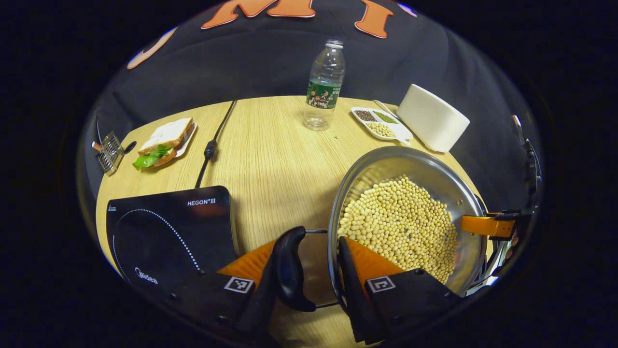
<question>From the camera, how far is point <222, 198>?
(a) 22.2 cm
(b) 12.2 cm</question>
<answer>(b) 12.2 cm</answer>
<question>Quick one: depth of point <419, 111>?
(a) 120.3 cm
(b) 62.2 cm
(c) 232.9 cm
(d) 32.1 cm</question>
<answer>(d) 32.1 cm</answer>
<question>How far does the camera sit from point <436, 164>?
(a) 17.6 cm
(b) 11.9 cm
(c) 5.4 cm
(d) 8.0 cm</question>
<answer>(a) 17.6 cm</answer>
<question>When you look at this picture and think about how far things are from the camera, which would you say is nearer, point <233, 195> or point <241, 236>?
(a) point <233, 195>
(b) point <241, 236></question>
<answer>(b) point <241, 236></answer>
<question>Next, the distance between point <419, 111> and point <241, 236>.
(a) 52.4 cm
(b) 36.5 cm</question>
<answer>(a) 52.4 cm</answer>
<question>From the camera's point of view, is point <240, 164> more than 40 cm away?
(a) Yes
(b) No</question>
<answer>(b) No</answer>
